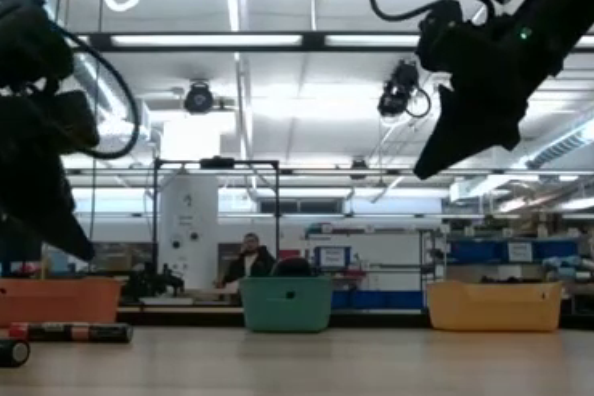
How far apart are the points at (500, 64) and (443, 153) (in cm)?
10.2
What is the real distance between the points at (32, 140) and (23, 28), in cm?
10.2
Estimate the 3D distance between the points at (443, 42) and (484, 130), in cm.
8.6
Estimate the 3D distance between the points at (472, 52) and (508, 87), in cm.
3.9
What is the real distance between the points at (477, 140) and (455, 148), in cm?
1.9
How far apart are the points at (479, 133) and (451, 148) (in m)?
0.025
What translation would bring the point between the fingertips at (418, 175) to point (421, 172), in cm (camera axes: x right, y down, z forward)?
0.1, -0.2, -0.7
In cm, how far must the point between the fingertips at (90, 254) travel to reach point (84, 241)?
1.2
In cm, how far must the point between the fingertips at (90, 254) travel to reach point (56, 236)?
2.9
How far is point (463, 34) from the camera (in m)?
0.384
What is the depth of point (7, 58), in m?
0.432
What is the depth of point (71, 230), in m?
0.415
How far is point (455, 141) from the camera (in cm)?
45.2
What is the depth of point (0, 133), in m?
0.342
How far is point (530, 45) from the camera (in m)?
0.422
